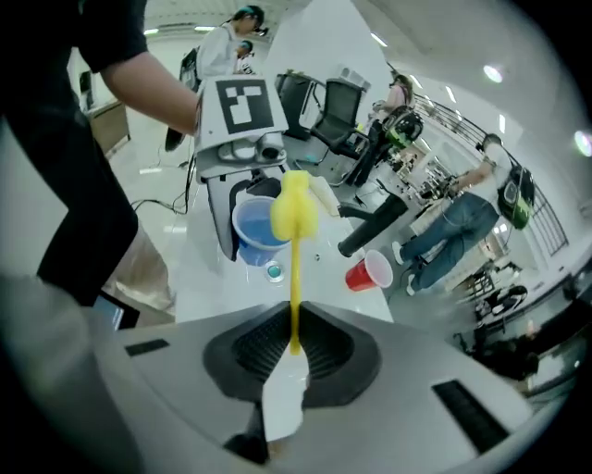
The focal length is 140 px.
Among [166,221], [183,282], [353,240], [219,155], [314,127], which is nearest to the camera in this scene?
[219,155]

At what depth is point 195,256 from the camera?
215mm

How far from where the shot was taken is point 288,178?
0.118 meters

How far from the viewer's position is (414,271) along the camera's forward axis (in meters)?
1.240

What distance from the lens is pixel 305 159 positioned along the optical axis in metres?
1.837

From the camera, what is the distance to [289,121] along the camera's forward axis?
200.8 cm

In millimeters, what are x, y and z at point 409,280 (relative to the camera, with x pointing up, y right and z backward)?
(-443, 1090, -1085)

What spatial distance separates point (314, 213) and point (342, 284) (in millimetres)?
227

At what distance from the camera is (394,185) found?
2.955 metres

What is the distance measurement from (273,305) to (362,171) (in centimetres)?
197.6

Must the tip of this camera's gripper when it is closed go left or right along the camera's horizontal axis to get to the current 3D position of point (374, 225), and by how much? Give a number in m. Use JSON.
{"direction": "right", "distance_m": 0.159}

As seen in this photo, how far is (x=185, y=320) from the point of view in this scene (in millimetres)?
152

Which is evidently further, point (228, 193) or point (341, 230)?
point (341, 230)

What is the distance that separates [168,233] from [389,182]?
13.283ft

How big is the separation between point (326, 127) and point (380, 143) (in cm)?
64.9

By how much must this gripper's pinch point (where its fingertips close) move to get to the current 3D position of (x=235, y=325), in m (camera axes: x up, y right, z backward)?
(0.005, -0.025, 0.044)

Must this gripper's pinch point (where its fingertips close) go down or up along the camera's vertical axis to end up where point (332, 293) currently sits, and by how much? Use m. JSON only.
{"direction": "down", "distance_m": 0.070}

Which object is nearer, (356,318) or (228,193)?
(356,318)

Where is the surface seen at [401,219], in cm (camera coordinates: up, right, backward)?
(22.3, 170.4, -191.7)

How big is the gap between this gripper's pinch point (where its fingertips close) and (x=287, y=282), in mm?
154

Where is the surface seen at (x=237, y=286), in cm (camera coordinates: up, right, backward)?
(-8.9, -9.8, -21.7)

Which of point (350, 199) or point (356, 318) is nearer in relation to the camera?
point (356, 318)

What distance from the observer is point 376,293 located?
29.0 centimetres

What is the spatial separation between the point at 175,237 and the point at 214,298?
1.105 m

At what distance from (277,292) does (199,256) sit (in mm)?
152

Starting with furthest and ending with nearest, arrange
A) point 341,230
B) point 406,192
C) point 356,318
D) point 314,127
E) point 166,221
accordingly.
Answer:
point 406,192
point 314,127
point 166,221
point 341,230
point 356,318

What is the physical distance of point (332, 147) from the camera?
3.828ft
